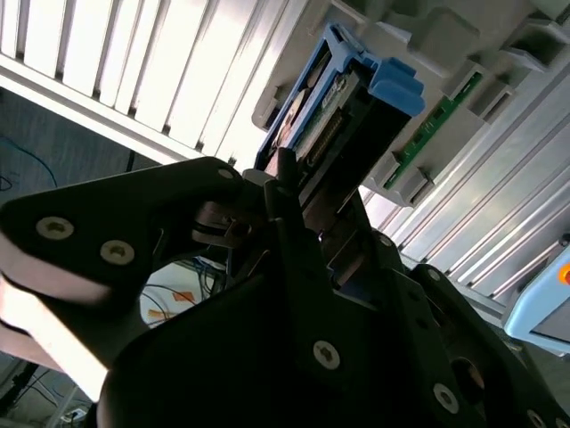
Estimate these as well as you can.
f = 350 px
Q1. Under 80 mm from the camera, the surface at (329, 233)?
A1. No.

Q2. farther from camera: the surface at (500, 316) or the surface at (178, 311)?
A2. The surface at (178, 311).

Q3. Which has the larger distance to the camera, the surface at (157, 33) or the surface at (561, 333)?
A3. The surface at (561, 333).

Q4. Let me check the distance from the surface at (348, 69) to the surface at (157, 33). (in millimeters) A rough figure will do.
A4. 270 mm.

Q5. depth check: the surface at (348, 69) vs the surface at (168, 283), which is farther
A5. The surface at (168, 283).

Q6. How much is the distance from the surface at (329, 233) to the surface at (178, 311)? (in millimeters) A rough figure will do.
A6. 1561 mm.

